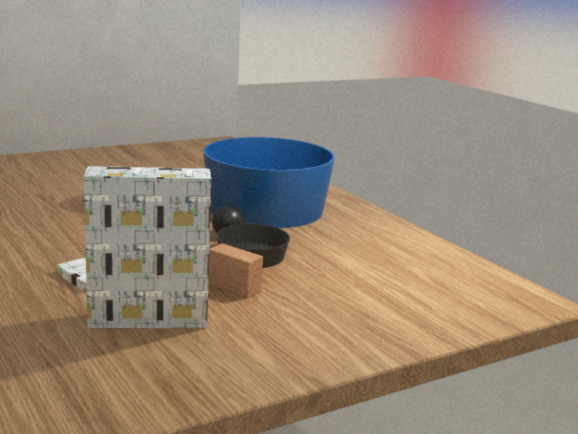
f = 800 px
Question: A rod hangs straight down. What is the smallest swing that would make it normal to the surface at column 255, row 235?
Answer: approx. 76 deg

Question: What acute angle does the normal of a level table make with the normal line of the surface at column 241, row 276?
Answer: approx. 90 deg

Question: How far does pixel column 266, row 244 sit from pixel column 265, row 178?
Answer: approx. 10.1cm

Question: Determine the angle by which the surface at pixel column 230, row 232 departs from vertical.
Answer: approx. 14 deg

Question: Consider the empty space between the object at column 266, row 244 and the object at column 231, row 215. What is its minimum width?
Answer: approx. 0.5cm

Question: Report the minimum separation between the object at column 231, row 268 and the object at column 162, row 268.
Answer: approx. 6.2cm

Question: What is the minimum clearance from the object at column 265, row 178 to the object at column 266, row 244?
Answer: approx. 6.0cm

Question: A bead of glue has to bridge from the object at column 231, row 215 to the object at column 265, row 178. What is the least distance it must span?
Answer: approx. 2.8cm

